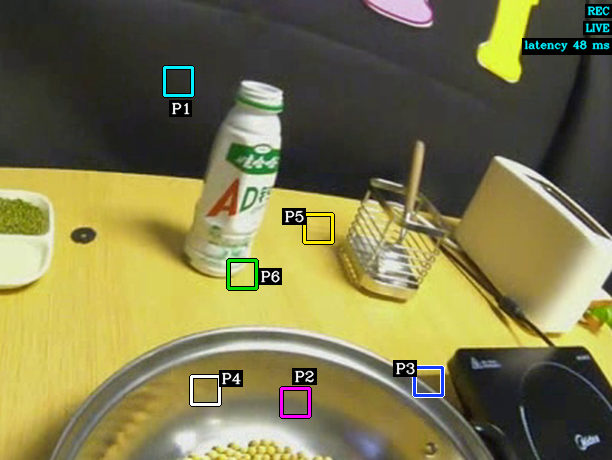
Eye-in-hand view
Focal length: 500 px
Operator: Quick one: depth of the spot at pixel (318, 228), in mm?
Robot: Approx. 655 mm.
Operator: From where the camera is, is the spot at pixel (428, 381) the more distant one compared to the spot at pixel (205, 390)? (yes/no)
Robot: Yes.
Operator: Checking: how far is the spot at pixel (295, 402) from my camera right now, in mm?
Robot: Approx. 322 mm.
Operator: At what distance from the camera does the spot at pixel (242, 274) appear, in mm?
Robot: Approx. 491 mm.
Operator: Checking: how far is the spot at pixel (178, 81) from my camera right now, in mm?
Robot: Approx. 647 mm.
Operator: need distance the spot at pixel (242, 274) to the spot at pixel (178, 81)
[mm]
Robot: Approx. 337 mm.
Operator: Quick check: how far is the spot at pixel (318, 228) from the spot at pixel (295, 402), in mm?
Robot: Approx. 359 mm.
